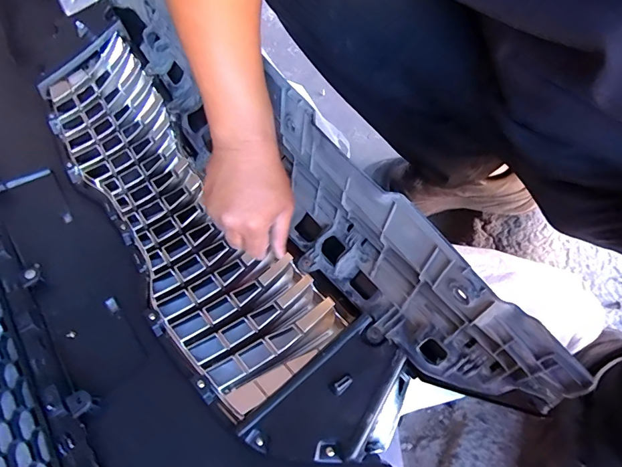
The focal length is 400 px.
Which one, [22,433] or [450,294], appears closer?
[450,294]

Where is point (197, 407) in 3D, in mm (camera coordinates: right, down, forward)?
(-142, 218, 503)

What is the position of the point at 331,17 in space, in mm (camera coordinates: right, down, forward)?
(19, -200, 373)

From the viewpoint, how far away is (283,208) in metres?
0.410

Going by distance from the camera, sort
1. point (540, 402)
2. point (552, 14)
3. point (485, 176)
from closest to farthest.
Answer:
point (552, 14), point (540, 402), point (485, 176)

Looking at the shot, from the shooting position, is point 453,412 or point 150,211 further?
point 150,211

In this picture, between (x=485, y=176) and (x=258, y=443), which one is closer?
(x=258, y=443)

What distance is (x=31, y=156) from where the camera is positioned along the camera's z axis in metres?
0.831

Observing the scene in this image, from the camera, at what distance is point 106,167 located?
2.146 ft

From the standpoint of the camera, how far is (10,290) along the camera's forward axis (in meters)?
0.539

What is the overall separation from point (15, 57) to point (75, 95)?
0.205 metres

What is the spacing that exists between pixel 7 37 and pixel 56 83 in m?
0.187

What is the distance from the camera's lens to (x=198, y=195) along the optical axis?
620mm

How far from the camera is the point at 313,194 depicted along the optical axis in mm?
482

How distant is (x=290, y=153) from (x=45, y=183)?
0.466 meters

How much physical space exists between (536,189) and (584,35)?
27.3 centimetres

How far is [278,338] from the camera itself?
1.634 ft

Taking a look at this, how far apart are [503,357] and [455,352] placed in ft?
0.173

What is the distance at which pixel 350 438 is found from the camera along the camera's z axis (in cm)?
38.2

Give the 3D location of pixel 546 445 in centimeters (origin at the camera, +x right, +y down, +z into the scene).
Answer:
(25.1, 22.5, 42.7)

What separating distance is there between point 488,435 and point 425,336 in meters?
0.173

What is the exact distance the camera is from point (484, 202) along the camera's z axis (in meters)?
0.592

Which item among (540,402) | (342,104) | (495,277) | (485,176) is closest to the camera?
(540,402)
